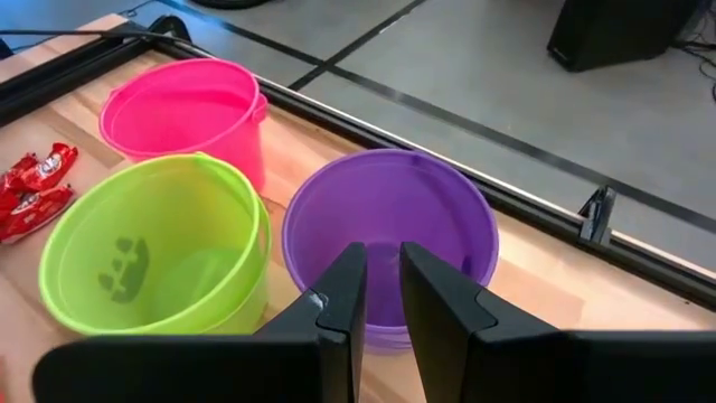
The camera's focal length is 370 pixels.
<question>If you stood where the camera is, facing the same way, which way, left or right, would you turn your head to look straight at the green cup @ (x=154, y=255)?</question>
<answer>left</answer>
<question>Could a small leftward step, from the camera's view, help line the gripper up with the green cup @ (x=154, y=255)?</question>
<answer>yes</answer>
